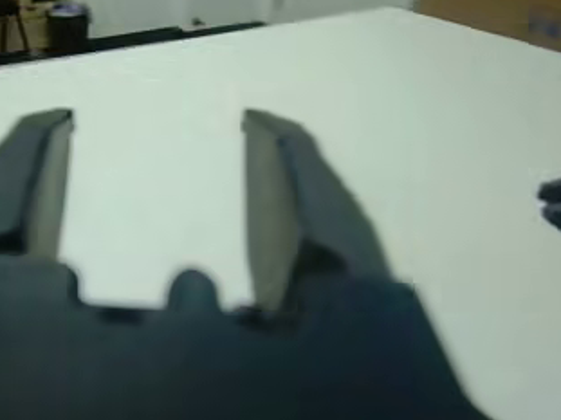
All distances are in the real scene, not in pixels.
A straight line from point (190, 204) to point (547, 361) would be 0.214 m long.
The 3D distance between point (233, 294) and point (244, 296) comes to 0.006 m.
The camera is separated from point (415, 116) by 0.547 m.
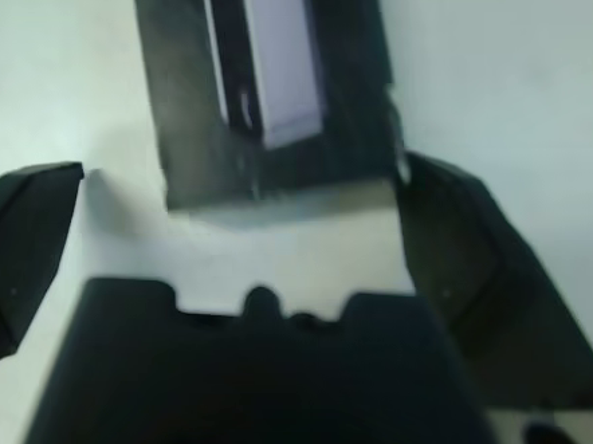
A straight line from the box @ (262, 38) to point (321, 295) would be 0.066 m long.
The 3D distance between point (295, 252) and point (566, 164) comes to 0.076 m.
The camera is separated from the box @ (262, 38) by 0.088 m.
